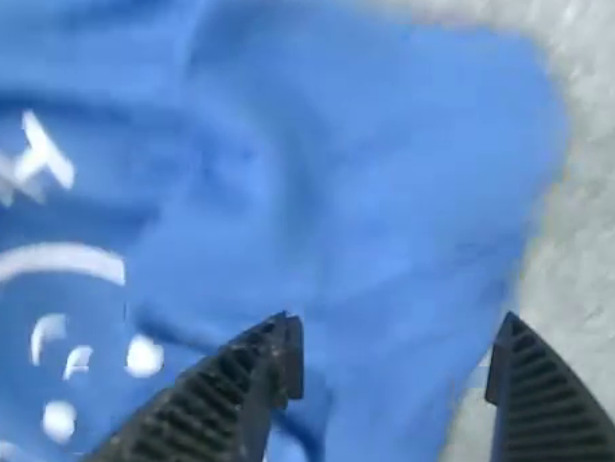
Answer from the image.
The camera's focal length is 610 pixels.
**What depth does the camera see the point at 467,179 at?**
18.8 centimeters

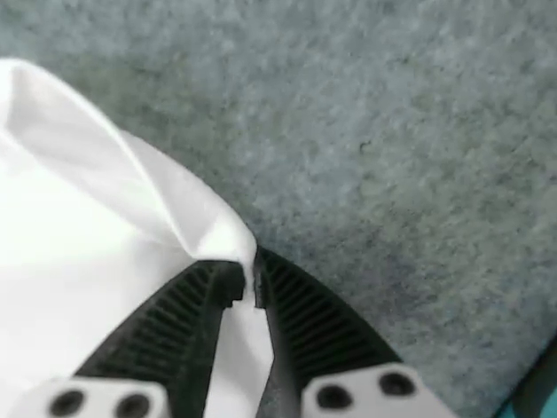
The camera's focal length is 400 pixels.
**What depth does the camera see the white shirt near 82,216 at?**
11.2 centimeters

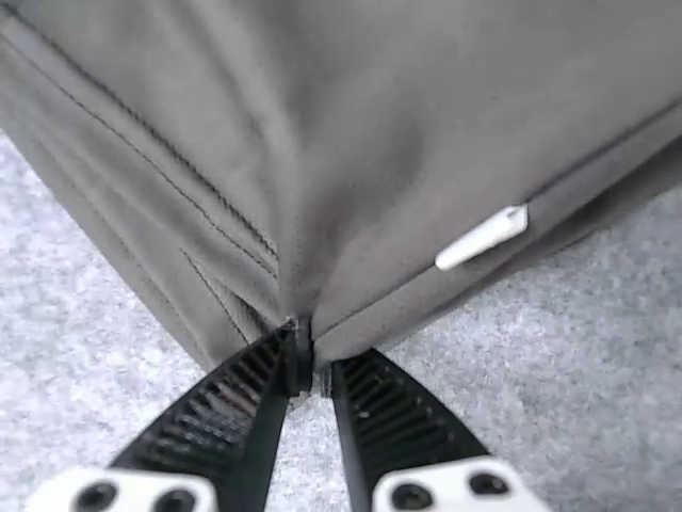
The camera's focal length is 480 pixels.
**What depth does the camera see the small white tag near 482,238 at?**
12.8 centimeters

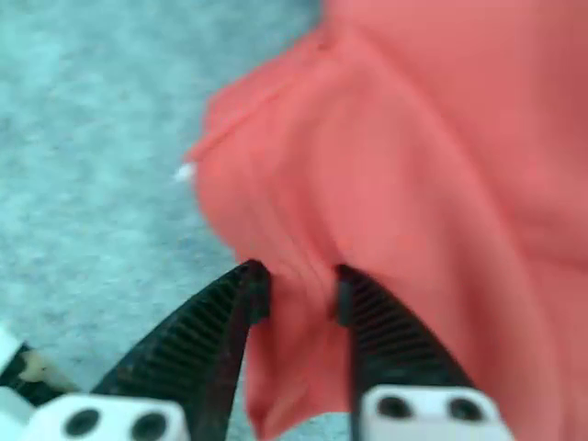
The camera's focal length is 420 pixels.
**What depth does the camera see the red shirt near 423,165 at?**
9.8 centimeters

